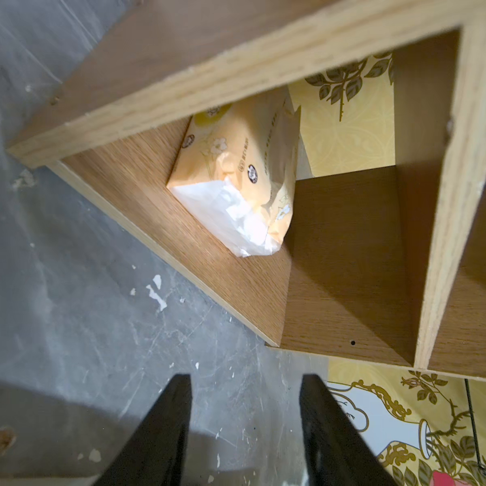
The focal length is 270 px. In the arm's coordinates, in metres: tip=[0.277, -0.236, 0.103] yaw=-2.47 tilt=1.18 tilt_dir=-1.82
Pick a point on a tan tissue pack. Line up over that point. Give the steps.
Tan tissue pack: pixel (233, 179)
Where the gripper would land: (73, 352)
Error right in the image ≈ 0.048 m
Error up in the image ≈ 0.089 m
Image right, in the arm's axes = (cos(yaw), sin(yaw)) = (cos(-2.47), sin(-2.47)) = (-0.783, -0.622)
Image up, in the arm's axes = (-sin(yaw), cos(yaw)) = (0.622, -0.783)
Move = error right * image right + error up * image up = 0.048 * (-0.783, -0.622) + 0.089 * (0.622, -0.783) = (0.018, -0.100) m
Target = tip + move = (0.277, -0.236) + (0.018, -0.100) = (0.295, -0.336) m
Distance to move = sqrt(0.018^2 + (-0.100)^2) = 0.102 m
Lined up before the move (within 0.02 m)? 0.102 >= 0.02, so no
